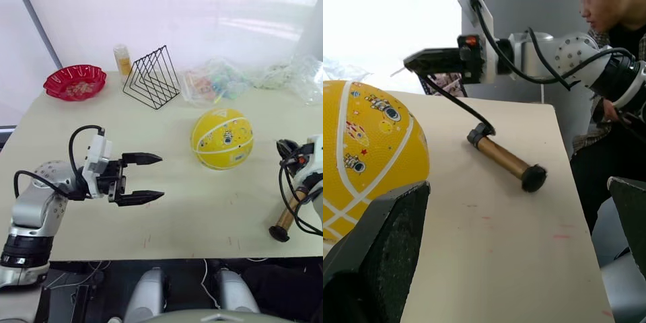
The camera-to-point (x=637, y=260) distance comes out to 8.2 cm.
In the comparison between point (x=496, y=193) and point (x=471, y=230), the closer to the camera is point (x=471, y=230).
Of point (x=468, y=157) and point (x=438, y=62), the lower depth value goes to point (x=438, y=62).
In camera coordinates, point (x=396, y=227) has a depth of 7.1 cm.
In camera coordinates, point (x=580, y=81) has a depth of 33.8 cm.
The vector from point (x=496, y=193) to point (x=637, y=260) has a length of 32.2 cm.
